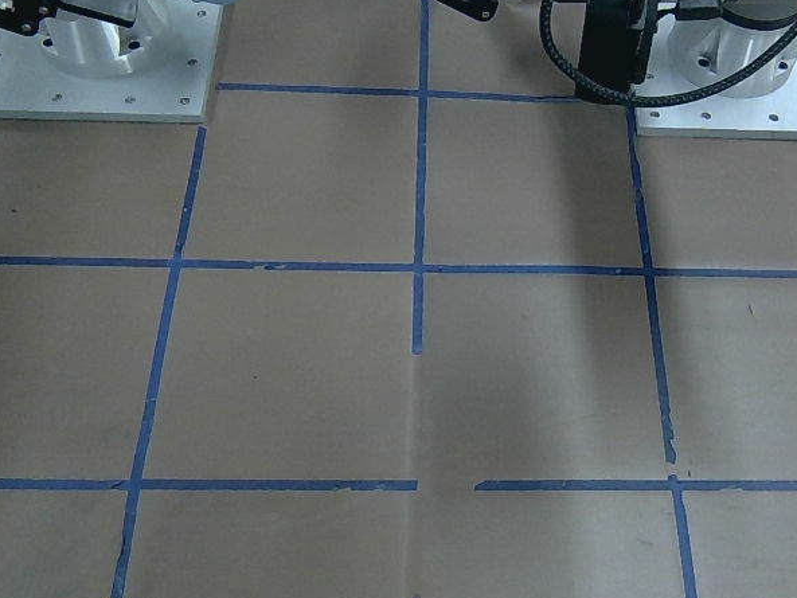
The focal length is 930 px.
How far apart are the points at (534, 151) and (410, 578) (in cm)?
50.1
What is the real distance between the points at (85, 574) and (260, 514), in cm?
15.2
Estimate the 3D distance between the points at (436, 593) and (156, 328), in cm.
38.1
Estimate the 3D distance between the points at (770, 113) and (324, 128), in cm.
51.4
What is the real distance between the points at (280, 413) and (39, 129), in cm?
45.7
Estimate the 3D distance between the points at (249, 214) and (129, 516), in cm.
34.3
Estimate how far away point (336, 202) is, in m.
1.005
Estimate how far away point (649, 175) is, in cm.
104.4
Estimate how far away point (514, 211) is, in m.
1.013
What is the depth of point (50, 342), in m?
0.906
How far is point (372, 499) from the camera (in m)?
0.840
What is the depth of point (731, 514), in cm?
85.6
